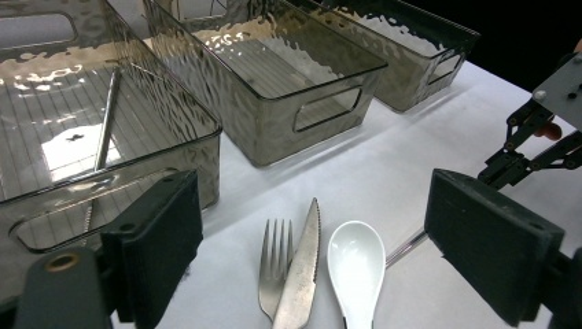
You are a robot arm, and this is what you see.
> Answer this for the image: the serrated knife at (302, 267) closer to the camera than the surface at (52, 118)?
yes
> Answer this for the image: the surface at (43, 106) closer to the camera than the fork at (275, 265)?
no
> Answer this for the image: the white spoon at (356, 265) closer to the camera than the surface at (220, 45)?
yes
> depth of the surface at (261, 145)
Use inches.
approximately 10.0 in
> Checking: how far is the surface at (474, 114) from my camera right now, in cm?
approximately 40.6 cm
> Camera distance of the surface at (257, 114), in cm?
approximately 23.4 cm
